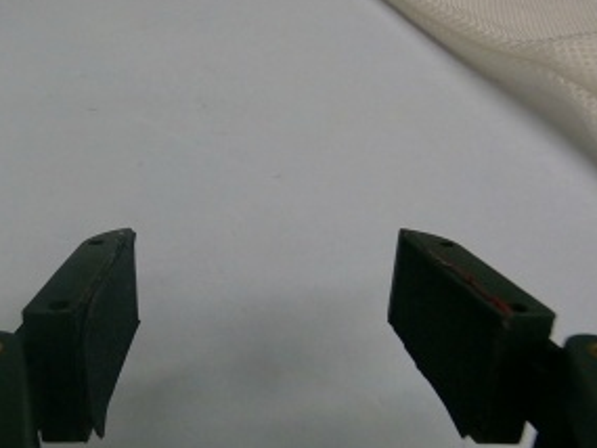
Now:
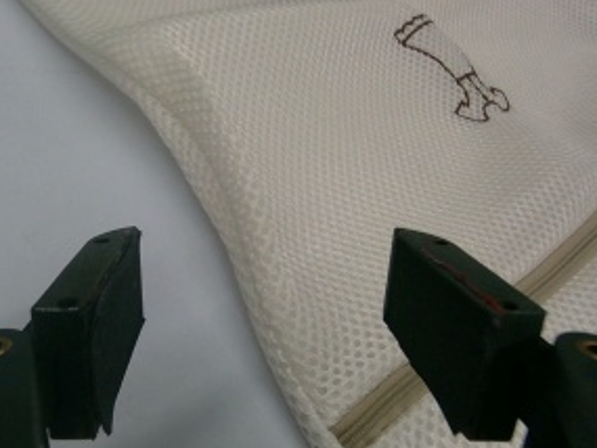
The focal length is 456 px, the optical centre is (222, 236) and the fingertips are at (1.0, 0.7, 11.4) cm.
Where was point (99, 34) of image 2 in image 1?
[522, 43]
